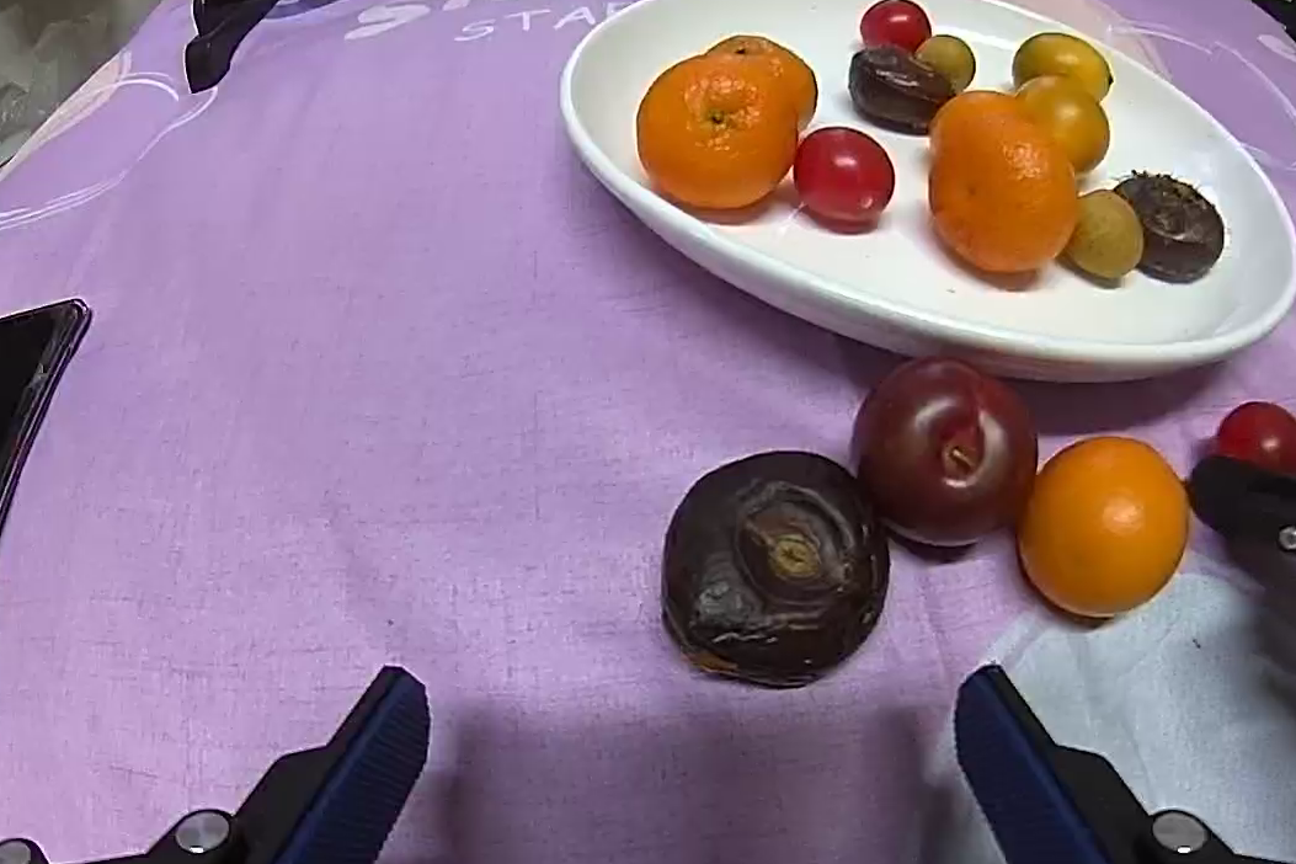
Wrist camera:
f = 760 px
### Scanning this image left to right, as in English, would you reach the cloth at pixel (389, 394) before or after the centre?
before

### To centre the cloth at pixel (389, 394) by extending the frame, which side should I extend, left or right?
left

